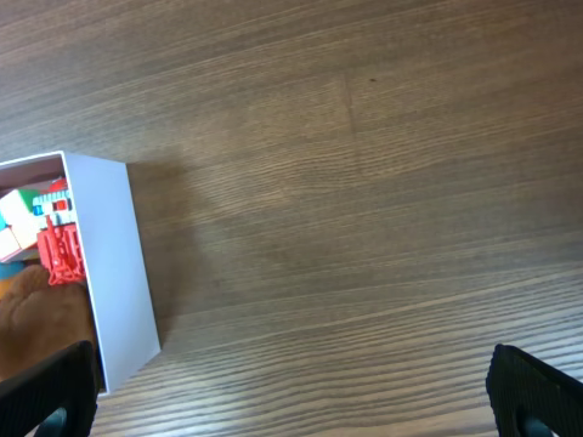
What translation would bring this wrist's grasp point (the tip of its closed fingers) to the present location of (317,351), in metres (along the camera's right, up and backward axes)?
(0.024, -0.091, -0.277)

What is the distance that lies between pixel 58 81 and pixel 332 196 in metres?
0.296

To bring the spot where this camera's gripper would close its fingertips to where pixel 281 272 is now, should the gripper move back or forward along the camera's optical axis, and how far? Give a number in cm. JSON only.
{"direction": "forward", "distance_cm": 27.9}

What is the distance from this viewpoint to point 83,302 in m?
0.325

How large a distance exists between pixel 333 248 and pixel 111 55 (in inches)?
11.33

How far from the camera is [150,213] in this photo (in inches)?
15.23

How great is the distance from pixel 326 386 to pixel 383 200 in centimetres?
18.3

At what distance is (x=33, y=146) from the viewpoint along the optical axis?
0.399m

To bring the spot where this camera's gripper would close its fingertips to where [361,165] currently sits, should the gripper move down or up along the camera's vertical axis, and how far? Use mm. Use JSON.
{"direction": "up", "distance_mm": 83}

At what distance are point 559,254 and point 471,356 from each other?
0.120 m

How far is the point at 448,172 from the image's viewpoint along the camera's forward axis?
0.354m

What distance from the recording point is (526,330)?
0.350 m

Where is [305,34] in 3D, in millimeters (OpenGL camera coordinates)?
(13, 172, -365)

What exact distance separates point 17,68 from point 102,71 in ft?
0.301

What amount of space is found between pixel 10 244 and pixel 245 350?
0.758ft

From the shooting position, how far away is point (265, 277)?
14.79 inches

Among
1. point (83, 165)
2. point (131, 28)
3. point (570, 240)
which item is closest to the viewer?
point (83, 165)

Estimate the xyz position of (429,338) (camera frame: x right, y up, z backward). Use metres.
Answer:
(0.127, -0.110, -0.360)

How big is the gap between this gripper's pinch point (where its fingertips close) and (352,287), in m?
0.279

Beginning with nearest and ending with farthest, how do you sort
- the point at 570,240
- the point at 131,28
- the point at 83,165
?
the point at 83,165
the point at 570,240
the point at 131,28

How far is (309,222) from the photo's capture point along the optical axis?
37.0 centimetres

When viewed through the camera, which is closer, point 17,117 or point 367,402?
point 367,402

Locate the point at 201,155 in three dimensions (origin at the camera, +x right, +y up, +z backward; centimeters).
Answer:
(-8.7, 6.0, -37.9)

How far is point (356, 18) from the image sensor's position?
0.360m

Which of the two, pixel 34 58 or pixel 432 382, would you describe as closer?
pixel 432 382

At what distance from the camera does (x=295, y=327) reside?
14.72 inches

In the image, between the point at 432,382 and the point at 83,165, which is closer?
the point at 83,165
